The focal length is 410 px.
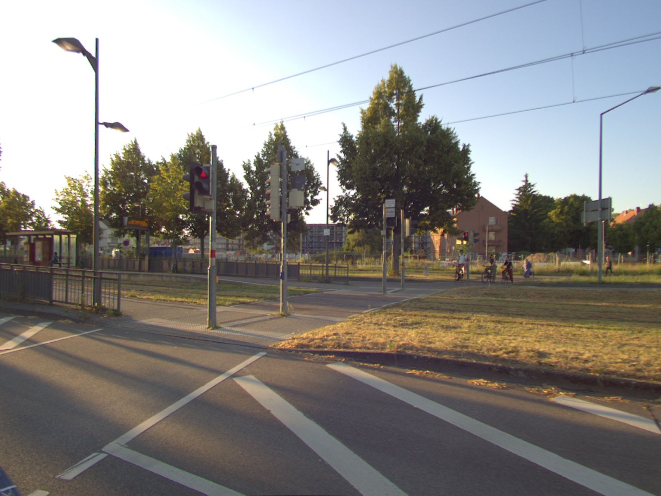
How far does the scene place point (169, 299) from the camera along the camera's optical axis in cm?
1294

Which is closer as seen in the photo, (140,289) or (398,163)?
(140,289)

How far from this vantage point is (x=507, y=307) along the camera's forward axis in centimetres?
1140

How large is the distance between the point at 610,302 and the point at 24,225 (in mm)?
39935

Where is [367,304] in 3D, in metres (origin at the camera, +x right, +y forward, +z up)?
(1.12, 12.52, -1.64)

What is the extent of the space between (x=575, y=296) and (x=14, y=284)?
1755 centimetres

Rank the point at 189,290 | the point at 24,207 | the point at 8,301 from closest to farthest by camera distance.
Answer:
1. the point at 8,301
2. the point at 189,290
3. the point at 24,207

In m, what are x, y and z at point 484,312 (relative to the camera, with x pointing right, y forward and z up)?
(3.73, 10.33, -1.53)

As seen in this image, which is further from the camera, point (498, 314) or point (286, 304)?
point (286, 304)

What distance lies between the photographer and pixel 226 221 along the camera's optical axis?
121 feet

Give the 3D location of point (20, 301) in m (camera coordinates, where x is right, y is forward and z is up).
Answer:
(-8.42, 10.65, -1.42)

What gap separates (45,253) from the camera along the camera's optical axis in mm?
32222

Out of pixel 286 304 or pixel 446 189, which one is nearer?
pixel 286 304

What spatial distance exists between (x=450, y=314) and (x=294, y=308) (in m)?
4.04

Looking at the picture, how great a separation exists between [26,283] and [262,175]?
2409 cm

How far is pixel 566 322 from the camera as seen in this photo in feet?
29.1

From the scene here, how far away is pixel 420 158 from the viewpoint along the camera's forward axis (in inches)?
1189

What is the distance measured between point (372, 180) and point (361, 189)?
1.72 m

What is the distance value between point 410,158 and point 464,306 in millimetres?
18187

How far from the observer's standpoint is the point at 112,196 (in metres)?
42.2

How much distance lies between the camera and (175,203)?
24221 millimetres

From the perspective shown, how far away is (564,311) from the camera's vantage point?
1057cm

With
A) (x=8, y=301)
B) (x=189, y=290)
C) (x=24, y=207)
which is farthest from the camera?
(x=24, y=207)
